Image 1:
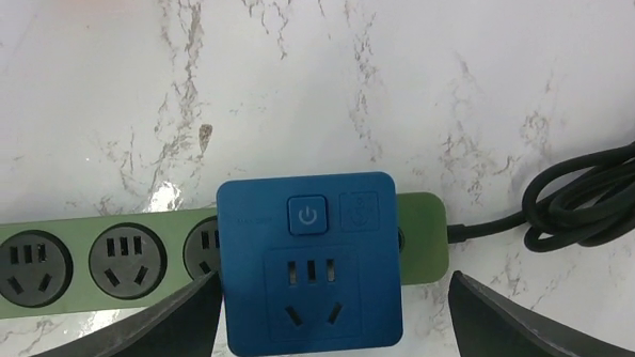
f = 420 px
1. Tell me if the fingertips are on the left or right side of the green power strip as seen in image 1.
Right.
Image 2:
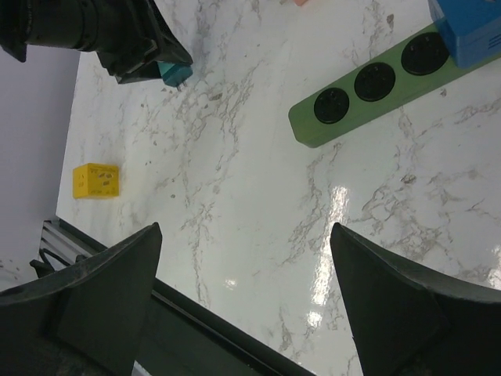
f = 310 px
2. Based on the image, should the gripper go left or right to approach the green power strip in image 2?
Right.
